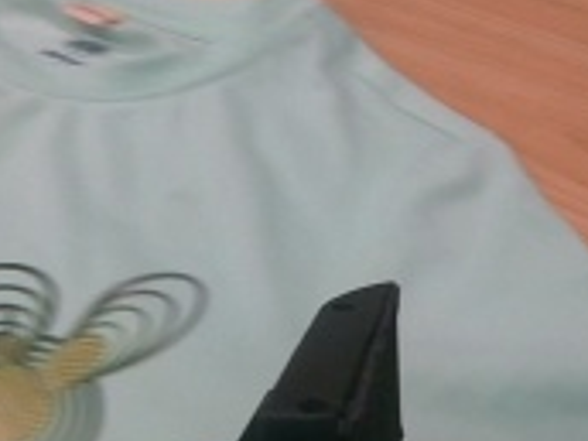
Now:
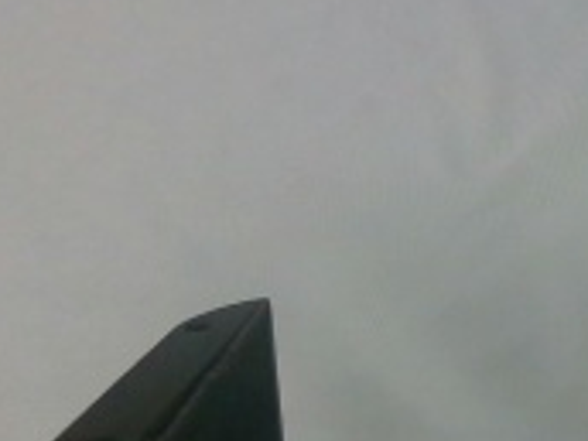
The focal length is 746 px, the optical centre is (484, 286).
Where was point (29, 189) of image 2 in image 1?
out of view
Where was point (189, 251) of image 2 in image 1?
out of view
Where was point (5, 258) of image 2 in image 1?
out of view
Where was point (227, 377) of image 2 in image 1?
on the gripper
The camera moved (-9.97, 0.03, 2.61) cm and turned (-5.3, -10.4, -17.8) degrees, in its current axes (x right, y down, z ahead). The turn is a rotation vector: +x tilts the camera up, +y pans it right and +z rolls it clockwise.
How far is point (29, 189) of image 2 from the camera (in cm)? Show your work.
Same point in image 1: out of view, so can't triangulate
Depth by eye ≈ 16.4 cm
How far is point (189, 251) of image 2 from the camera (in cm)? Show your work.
Same point in image 1: out of view, so can't triangulate
Depth by eye ≈ 15.8 cm
